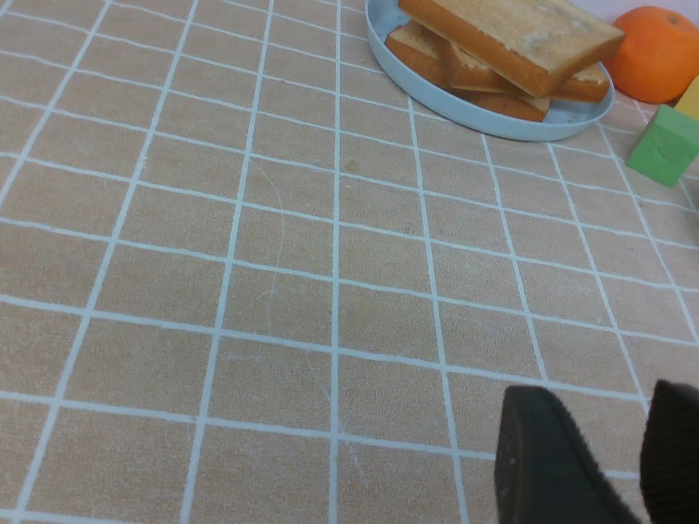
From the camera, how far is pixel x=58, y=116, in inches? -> 11.4 in
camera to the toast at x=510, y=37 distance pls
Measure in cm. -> 40.7 cm
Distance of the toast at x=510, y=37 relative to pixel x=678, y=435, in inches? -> 13.7 in
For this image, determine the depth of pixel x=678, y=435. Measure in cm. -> 10.4 cm
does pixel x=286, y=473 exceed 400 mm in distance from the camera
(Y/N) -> N
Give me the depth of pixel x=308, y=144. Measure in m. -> 0.335 m
